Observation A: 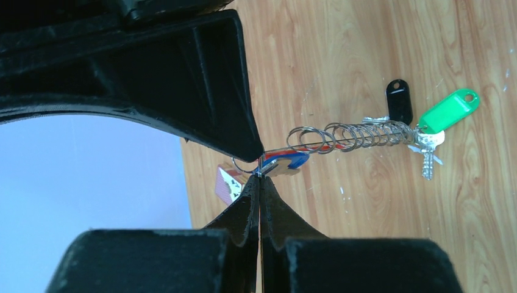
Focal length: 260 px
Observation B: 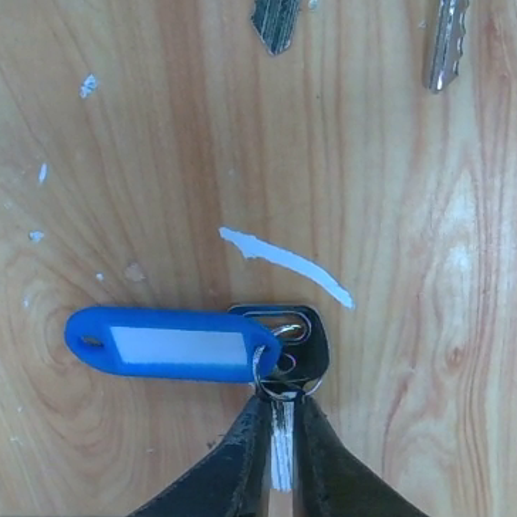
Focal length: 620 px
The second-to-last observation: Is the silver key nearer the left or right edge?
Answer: right
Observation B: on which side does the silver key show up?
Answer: right
